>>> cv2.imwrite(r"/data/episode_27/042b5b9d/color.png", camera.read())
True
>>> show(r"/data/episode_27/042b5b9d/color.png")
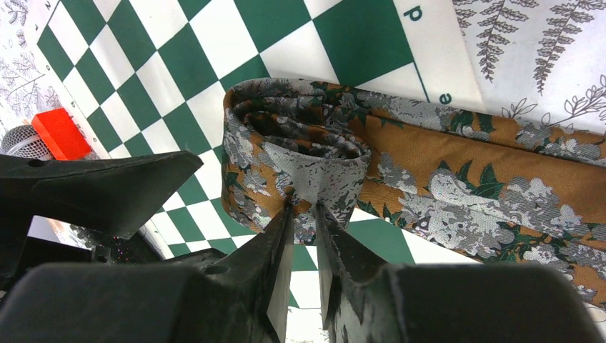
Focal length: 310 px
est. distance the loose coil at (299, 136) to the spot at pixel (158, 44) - 5.2 inches.
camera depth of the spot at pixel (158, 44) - 8.0 inches.
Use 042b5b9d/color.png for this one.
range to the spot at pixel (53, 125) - 11.8 inches.
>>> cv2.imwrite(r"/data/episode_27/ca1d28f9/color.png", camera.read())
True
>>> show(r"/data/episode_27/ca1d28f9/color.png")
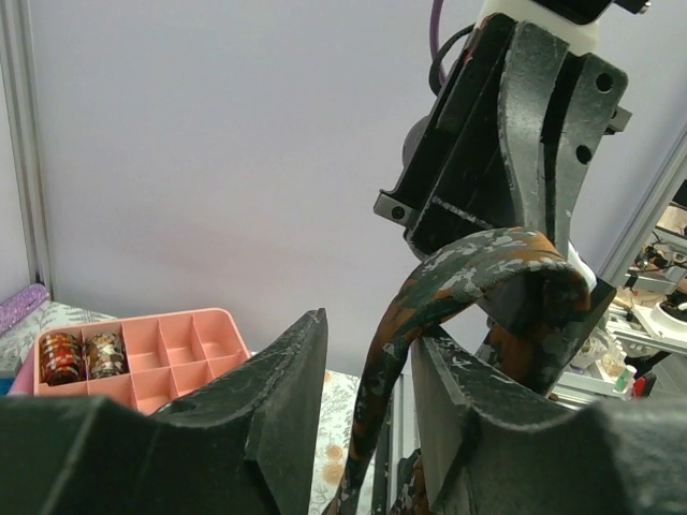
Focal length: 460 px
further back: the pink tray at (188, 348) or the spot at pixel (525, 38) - The pink tray at (188, 348).
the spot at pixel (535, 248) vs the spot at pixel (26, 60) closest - The spot at pixel (535, 248).
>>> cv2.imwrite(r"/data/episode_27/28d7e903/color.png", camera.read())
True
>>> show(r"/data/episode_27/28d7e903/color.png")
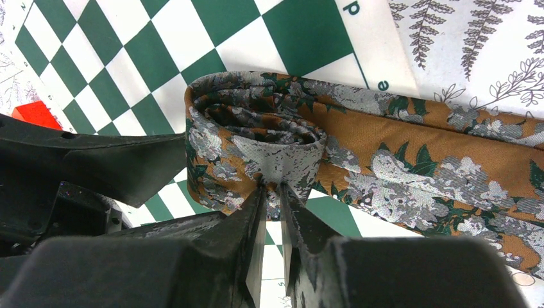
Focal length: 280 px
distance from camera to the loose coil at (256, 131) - 5.2 inches.
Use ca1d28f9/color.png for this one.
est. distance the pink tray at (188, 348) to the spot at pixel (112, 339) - 5.4 inches.
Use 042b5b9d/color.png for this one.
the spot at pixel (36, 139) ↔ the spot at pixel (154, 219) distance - 5.6 inches.
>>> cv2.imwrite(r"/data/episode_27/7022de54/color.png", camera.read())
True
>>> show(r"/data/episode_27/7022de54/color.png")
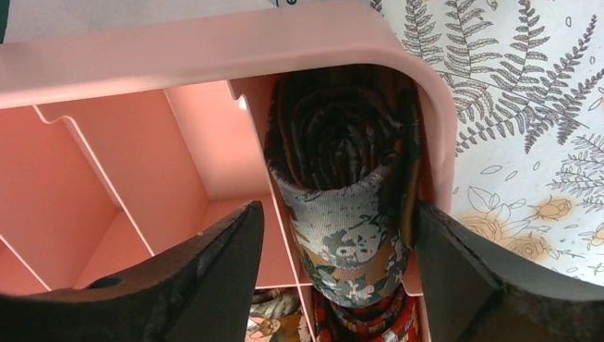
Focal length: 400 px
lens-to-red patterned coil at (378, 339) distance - 7.4 inches.
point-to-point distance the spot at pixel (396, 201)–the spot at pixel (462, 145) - 4.1 inches.
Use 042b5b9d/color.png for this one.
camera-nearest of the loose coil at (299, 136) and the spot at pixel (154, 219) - The loose coil at (299, 136).
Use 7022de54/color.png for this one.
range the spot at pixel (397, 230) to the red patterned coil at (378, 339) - 2.8 inches.
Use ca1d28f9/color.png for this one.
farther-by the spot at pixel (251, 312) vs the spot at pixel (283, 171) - 5.7 inches.
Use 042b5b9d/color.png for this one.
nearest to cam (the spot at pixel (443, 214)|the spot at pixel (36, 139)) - The spot at pixel (443, 214).
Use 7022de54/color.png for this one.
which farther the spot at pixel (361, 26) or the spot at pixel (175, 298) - The spot at pixel (361, 26).
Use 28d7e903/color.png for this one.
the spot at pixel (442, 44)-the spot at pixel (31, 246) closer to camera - The spot at pixel (442, 44).
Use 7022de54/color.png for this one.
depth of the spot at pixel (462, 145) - 8.7 inches.
